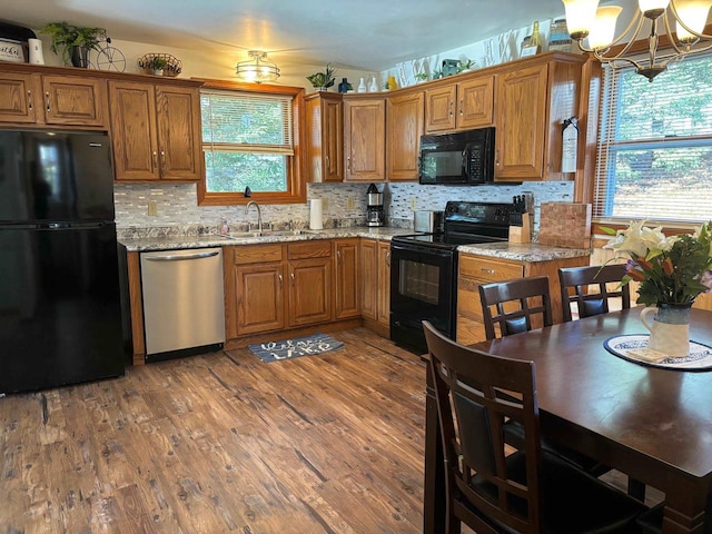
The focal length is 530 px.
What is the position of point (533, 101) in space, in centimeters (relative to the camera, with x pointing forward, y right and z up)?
(346, 115, 107)

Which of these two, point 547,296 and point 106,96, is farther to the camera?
point 106,96

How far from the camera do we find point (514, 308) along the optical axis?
3.44m

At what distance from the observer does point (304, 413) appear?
3102mm

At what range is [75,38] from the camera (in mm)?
3707

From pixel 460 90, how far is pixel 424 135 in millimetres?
486

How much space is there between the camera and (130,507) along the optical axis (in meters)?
2.20

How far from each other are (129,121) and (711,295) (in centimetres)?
391

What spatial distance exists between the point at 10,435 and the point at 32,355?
2.14ft

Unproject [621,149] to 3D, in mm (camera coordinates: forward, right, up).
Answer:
(3395, 1692, 749)

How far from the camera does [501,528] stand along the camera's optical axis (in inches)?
55.3

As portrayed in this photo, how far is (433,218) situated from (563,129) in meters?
1.44

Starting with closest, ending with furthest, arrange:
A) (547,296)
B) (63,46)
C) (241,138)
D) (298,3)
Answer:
(547,296) < (298,3) < (63,46) < (241,138)

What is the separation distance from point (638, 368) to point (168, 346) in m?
3.25

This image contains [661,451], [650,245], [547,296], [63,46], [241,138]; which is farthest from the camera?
[241,138]

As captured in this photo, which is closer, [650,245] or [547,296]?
[650,245]

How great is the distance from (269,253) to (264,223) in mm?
667

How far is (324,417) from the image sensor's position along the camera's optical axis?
120 inches

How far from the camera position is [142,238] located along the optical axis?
13.9 feet

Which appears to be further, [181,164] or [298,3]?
[181,164]

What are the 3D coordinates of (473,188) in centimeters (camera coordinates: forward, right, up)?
(435, 96, 64)

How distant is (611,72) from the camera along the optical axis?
3402mm

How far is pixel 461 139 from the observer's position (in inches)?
156
